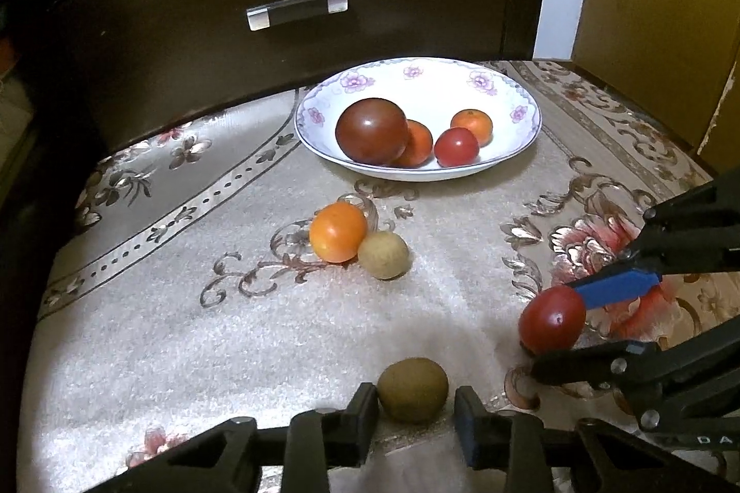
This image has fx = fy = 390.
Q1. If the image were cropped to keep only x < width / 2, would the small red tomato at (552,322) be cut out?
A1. yes

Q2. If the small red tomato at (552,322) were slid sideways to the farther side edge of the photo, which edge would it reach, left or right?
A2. left

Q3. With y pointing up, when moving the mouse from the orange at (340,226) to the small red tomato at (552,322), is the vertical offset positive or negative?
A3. negative

